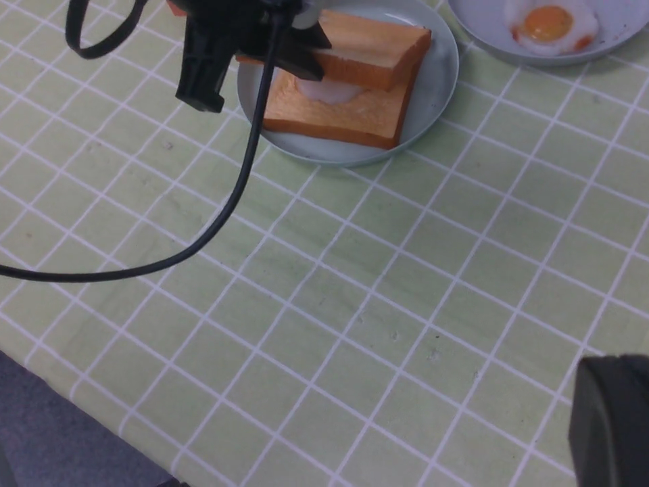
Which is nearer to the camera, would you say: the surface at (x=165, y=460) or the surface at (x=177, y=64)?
The surface at (x=165, y=460).
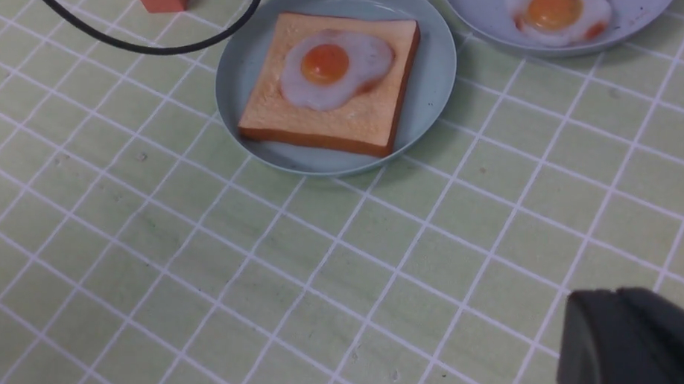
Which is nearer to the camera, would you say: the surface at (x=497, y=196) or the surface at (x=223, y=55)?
The surface at (x=497, y=196).
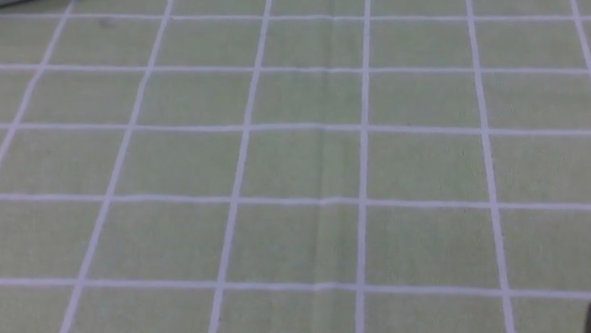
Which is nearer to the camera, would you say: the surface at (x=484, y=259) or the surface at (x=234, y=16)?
The surface at (x=484, y=259).
